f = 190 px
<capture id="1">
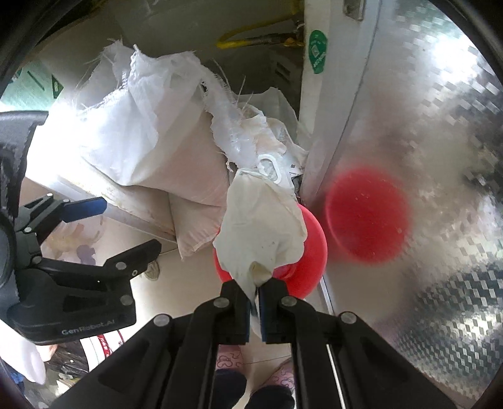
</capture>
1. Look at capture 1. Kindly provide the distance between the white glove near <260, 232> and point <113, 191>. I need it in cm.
29.0cm
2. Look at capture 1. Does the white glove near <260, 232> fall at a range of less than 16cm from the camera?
Yes
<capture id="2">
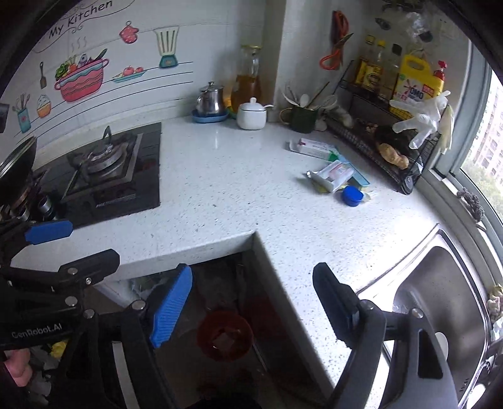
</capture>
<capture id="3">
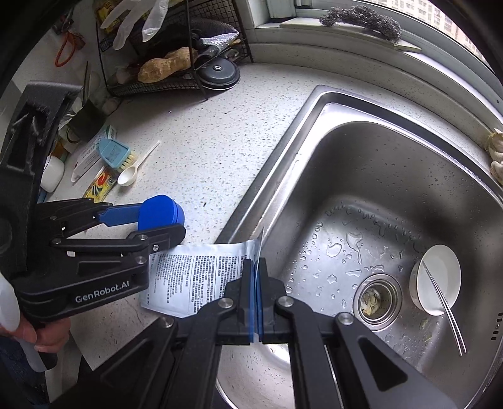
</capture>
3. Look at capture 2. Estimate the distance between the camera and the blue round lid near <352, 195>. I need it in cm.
32.6cm
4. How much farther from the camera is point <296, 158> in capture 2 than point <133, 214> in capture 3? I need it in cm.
26.7cm
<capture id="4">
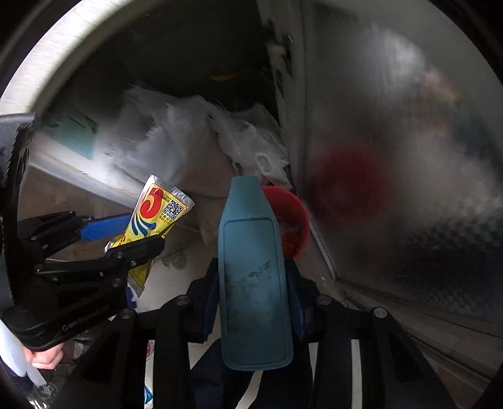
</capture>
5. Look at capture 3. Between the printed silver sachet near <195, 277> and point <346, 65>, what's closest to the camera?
The printed silver sachet near <195, 277>
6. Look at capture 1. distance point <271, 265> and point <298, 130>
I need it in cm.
24.7cm
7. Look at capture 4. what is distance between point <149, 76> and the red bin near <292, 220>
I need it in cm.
53.1cm
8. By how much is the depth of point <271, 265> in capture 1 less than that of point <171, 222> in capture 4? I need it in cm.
4.0cm
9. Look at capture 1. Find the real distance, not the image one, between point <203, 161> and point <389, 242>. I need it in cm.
31.2cm
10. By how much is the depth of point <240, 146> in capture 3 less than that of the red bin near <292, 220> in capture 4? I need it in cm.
36.9cm
